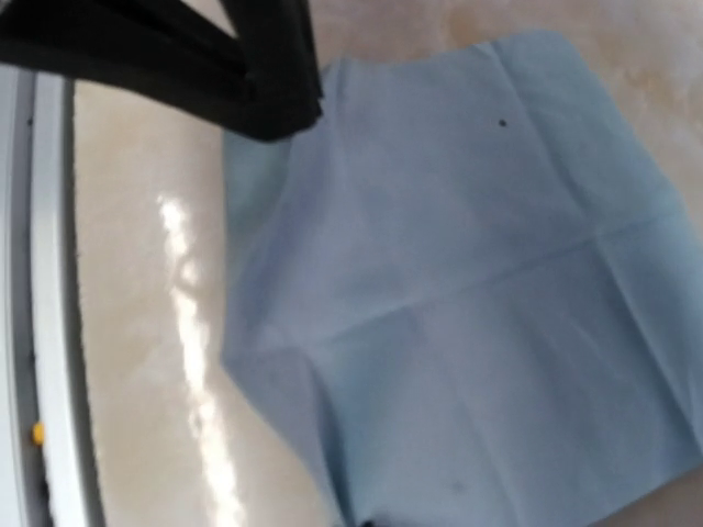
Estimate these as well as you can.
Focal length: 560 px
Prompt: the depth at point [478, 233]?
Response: 5.6 in.

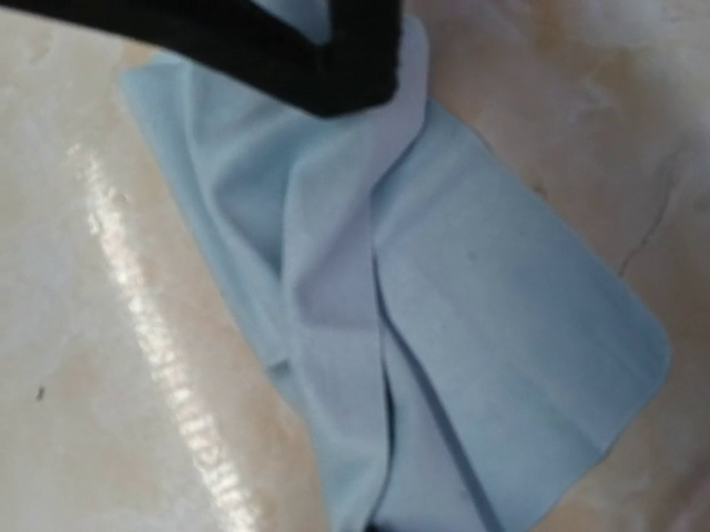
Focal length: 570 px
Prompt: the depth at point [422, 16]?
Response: 4.9 in.

